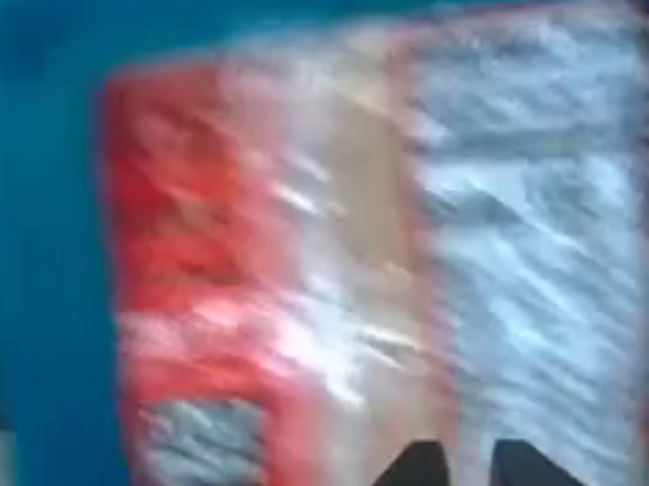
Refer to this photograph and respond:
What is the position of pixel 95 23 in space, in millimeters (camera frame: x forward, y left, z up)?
(169, 41, 40)

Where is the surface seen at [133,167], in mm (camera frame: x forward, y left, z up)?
(177, 37, 14)

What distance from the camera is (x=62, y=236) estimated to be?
0.17m

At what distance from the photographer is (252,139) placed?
16.9 centimetres

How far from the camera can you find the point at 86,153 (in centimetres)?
17.5

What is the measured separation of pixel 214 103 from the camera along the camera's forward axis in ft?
0.56

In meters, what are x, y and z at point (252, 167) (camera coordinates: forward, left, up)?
(0.169, 0.013, 0.014)

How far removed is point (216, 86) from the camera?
0.17 meters

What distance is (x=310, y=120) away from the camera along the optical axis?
0.17 m

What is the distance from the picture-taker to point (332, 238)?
0.541 ft

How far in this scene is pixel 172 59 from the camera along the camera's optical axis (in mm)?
173

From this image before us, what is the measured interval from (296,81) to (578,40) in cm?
5.0

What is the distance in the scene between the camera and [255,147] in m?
0.17
